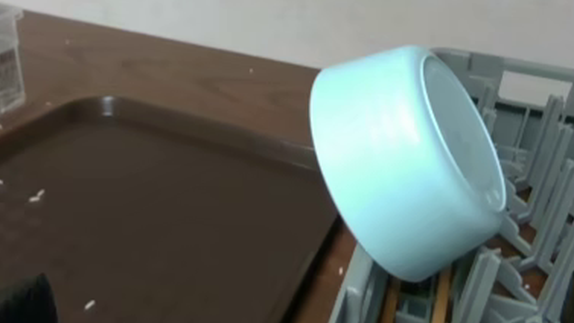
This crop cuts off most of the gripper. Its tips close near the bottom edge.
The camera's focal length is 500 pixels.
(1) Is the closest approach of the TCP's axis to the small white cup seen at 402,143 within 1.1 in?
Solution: No
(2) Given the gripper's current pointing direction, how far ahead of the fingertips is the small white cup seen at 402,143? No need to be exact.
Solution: 4 in
